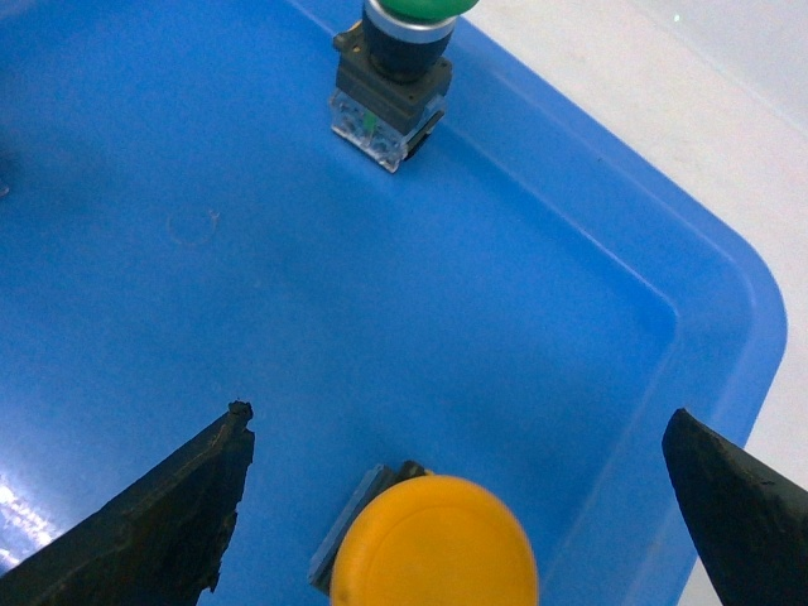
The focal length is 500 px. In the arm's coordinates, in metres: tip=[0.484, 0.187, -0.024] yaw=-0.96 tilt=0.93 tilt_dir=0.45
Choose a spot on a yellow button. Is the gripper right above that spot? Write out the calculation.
Yellow button: pixel (436, 546)
Going straight down, the gripper lands at: (396, 462)
Gap right in the picture ≈ -0.005 m (measured in the arm's xy plane; from this camera angle, the point appears right of the landing spot)
Gap up in the picture ≈ -0.022 m
Picture right, in the arm's axes = (cos(yaw), sin(yaw)) = (cos(-0.96), sin(-0.96)) = (0.574, -0.819)
Picture up, in the arm's axes = (-sin(yaw), cos(yaw)) = (0.819, 0.574)
Move = gap right × picture right + gap up × picture up = -0.005 × (0.574, -0.819) + (-0.022) × (0.819, 0.574) = (-0.021, -0.009) m
Target = tip + move = (0.484, 0.187) + (-0.021, -0.009) = (0.463, 0.178) m
Distance to move = √((-0.021)² + (-0.009)²) = 0.023 m
Lined up (within 0.02 m)? 0.023 ≥ 0.02, so no
